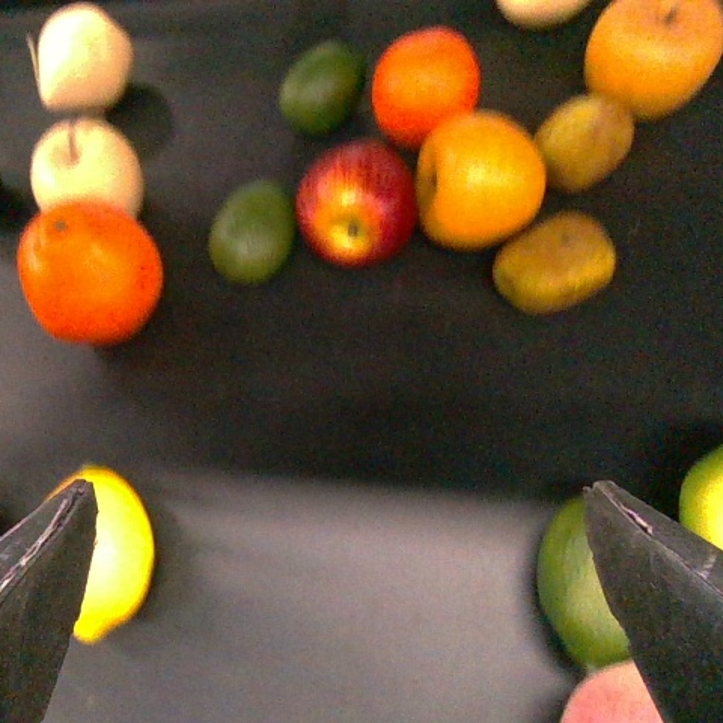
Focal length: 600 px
| the lemon at pixel x=124, y=556 lateral offset | Left by 9 cm |
| the orange at pixel x=428, y=71 from fingertips, gripper axes | Right by 9 cm, up by 4 cm, forward by 41 cm |
| the lemon at pixel x=124, y=556 range from camera | 32 cm |
